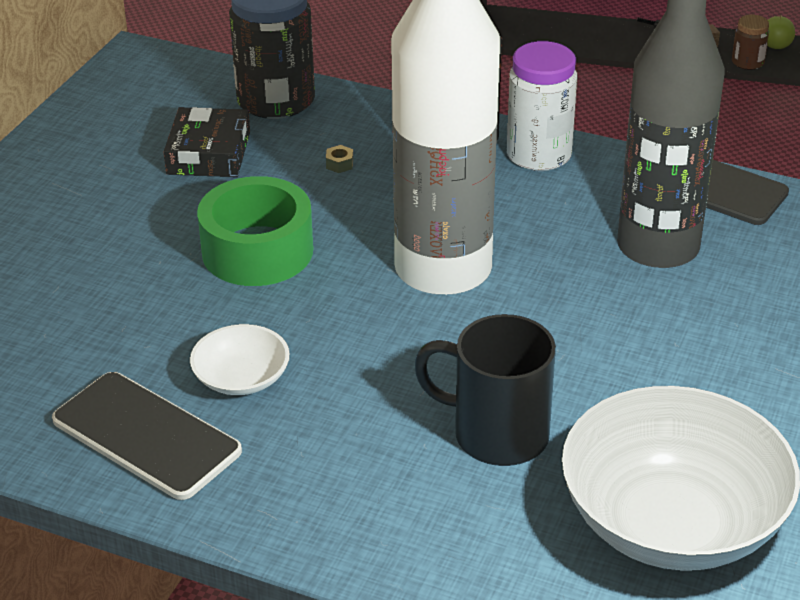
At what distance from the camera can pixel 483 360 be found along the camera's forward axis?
4.193 feet

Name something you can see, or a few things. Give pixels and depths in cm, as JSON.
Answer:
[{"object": "jar", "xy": [541, 106], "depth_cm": 151.1}, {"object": "nut", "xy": [339, 159], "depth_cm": 156.0}]

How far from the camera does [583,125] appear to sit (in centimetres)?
322.0

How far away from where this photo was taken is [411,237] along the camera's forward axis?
1.39 metres

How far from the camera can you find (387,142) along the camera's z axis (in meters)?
1.61

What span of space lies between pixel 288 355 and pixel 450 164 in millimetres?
207

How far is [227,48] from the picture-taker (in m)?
3.46

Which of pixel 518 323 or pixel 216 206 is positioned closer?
pixel 518 323

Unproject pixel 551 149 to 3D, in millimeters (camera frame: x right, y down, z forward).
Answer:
(145, -144, 1543)

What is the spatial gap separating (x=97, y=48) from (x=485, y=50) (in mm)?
613

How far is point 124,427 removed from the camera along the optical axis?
1.28 metres

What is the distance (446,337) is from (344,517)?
223 millimetres

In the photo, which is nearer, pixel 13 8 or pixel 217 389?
pixel 217 389

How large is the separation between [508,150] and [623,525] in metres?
0.49

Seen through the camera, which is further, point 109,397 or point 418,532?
point 109,397

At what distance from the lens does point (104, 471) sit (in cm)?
125.6

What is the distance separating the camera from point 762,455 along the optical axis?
1212 mm

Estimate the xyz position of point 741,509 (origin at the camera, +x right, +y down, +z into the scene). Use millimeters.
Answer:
(256, 157, 1206)
